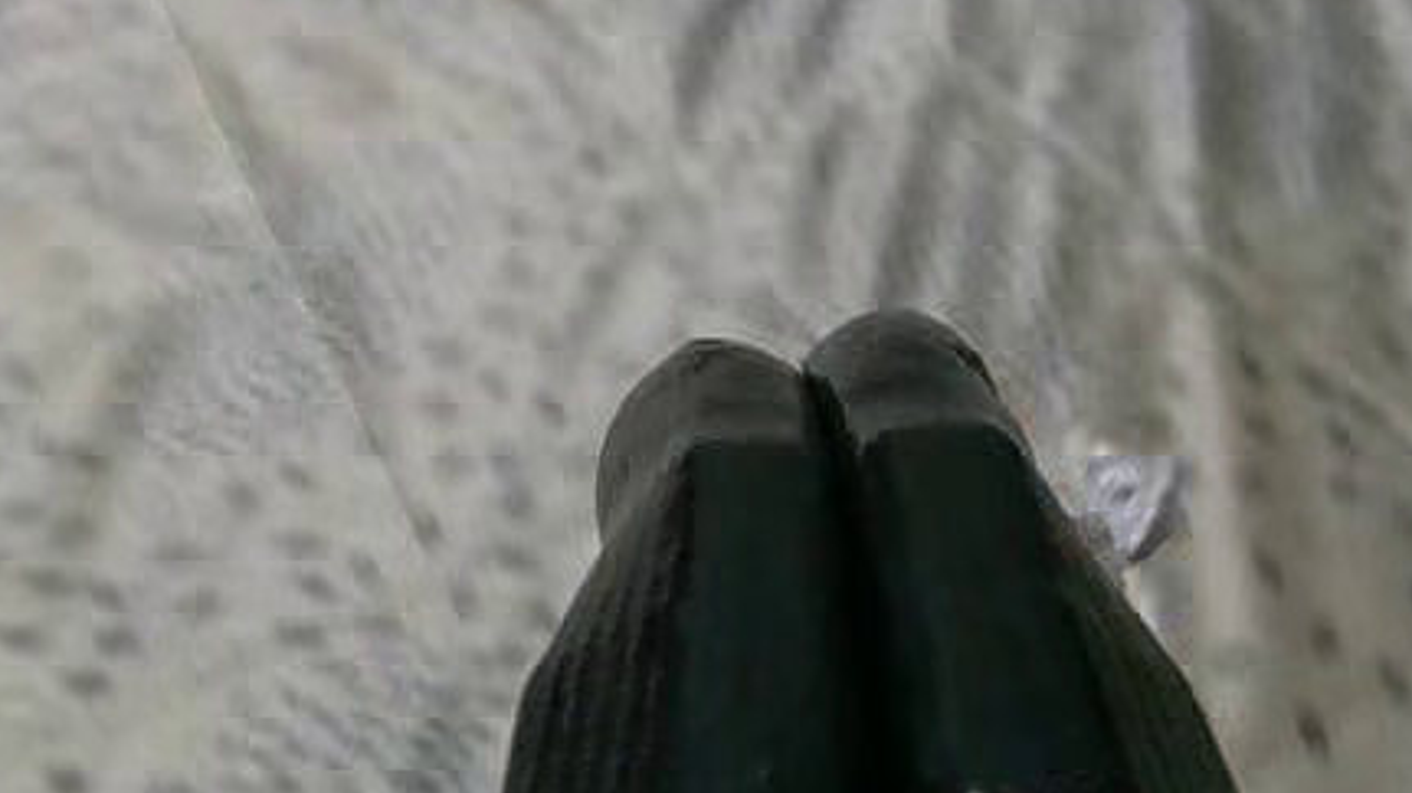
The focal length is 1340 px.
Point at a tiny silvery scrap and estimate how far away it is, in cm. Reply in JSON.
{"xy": [1128, 499], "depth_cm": 26.6}
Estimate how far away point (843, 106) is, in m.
0.362
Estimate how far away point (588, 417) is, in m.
0.278
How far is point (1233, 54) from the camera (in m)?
0.388
